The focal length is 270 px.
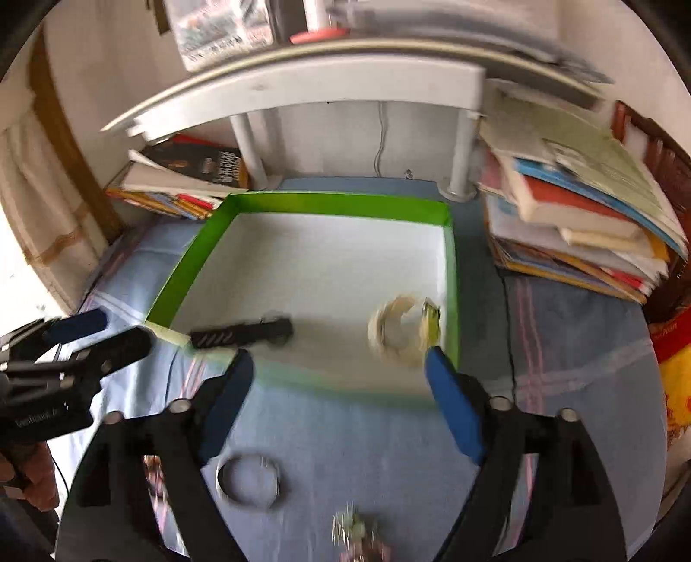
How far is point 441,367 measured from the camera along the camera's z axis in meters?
0.094

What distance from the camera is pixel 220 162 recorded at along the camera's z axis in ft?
1.329

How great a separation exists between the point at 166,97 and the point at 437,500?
15.16 inches

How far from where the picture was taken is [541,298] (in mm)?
243

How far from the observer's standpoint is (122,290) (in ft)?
1.110

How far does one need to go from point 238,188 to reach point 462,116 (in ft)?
1.158

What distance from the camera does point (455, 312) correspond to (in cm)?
18.4

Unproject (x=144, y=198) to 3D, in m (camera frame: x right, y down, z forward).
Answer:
(-0.380, -0.158, 0.388)

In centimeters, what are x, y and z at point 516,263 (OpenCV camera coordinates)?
(20.0, -2.0, 25.7)

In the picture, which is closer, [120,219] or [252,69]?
[252,69]

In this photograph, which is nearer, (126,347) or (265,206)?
(126,347)

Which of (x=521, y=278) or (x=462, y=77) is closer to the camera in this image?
(x=462, y=77)

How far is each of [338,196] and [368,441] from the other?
9.87 inches

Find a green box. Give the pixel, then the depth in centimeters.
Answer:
[189, 263], 26.4 centimeters

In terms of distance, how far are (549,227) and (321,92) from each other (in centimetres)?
23.9

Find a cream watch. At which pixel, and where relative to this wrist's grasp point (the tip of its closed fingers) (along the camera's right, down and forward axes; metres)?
(399, 330), offset (0.048, 0.006, 0.095)

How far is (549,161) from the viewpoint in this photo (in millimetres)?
153

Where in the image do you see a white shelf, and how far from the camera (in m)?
(302, 82), 0.116 m

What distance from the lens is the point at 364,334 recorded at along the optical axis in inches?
10.12

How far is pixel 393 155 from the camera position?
0.431m

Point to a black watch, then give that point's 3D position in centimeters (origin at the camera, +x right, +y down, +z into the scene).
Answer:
[242,334], at (-8.3, 4.4, 20.9)

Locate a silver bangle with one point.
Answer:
[248,480]
